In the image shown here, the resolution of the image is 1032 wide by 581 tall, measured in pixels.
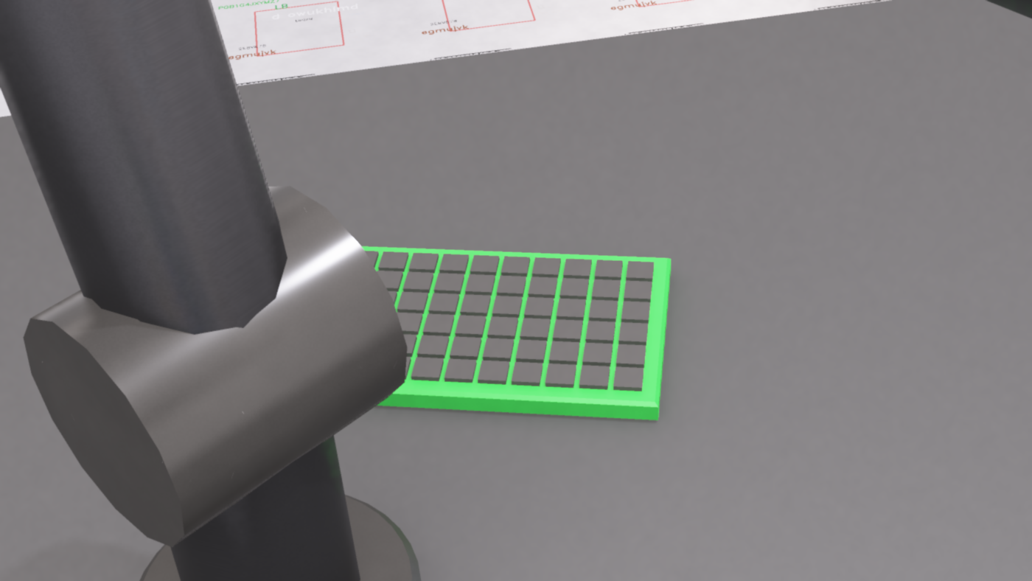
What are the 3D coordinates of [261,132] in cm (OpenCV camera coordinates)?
(-18.2, -11.3, 109.1)

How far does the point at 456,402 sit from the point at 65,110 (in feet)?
1.23

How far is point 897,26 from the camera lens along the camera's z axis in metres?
1.16

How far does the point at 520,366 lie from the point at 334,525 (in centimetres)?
21.5

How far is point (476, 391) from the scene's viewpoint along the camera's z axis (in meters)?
0.85

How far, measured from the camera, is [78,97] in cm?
52.4

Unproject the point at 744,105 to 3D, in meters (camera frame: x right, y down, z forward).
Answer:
(0.162, -0.131, 1.084)

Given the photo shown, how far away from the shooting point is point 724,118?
3.519 ft

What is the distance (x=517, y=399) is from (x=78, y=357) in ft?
1.06

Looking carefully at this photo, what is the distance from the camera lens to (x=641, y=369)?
855 mm

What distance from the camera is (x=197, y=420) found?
56.8cm

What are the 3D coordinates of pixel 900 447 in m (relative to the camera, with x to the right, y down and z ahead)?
(0.207, 0.084, 0.822)

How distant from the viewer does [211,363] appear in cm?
57.5

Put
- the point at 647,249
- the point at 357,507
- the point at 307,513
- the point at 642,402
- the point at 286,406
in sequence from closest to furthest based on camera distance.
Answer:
the point at 286,406
the point at 307,513
the point at 357,507
the point at 642,402
the point at 647,249

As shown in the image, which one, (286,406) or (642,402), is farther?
(642,402)

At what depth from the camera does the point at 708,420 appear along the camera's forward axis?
0.84 m

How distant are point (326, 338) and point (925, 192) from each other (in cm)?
52.7

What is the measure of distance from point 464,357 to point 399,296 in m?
0.07

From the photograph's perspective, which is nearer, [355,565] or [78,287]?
[355,565]

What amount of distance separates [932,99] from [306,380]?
0.63 meters

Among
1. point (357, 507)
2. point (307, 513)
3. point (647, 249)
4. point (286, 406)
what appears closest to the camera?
point (286, 406)

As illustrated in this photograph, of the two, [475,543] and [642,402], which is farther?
[642,402]

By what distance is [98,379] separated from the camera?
0.57 m
